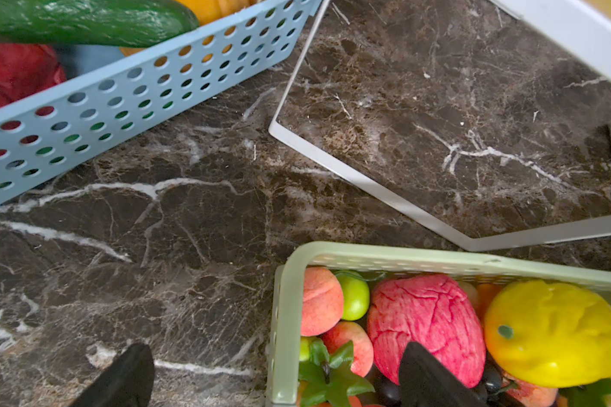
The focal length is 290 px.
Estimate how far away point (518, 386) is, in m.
0.202
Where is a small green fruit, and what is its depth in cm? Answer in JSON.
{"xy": [353, 286], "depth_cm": 19.2}
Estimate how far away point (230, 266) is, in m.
0.208
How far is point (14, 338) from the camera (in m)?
0.172
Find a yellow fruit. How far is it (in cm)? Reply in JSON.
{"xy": [558, 338], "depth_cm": 14.6}
